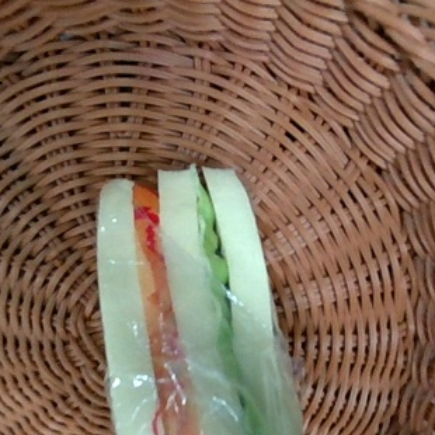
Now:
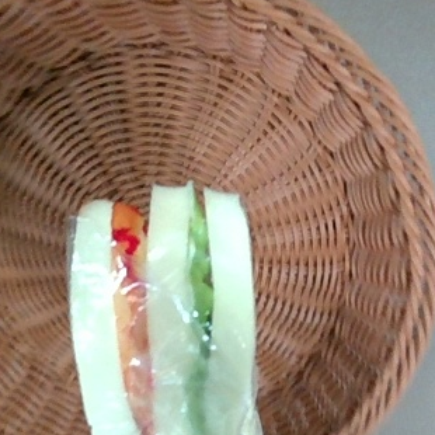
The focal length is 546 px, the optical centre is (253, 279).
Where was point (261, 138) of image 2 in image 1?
[278, 156]
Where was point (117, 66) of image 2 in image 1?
[58, 70]
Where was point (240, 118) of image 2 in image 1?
[245, 130]
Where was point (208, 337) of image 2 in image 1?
moved
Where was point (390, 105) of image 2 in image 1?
out of view
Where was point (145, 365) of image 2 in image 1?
moved
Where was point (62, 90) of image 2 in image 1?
out of view
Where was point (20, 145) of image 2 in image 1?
out of view
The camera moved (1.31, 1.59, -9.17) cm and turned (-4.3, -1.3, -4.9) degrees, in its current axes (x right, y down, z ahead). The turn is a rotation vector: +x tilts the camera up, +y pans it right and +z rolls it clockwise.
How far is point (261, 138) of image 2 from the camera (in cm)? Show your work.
Same point in image 1: (278, 156)
Lens distortion: small
Corrected for the turn = (278, 156) rotated by (4.3, 1.3, 4.9) degrees = (303, 115)
Disparity in x = 303 - 261 = 42 px
Pixels from centre = 303 - 253 = 50 px
Depth = (focal length * move right - pixels from centre * move ahead) / disparity = (546 * 1.31 - 50 * (-9.17)) / 42 = (715.26 - (-458.5)) / 42 = 1173.76 / 42 = 27.9 cm
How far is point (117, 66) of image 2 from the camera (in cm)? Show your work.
Same point in image 1: (58, 70)
Lens distortion: small
Corrected for the turn = (58, 70) rotated by (4.3, 1.3, 4.9) degrees = (86, 7)
Disparity in y = 7 - 66 = -59 px
Pixels from centre = 7 - 279 = -272 px
Depth = (focal length * move down - pixels from centre * move ahead) / disparity = (546 * 1.59 - (-272) * (-9.17)) / (-59) = (868.14 - 2494.24) / (-59) = -1626.1 / (-59) = 27.6 cm
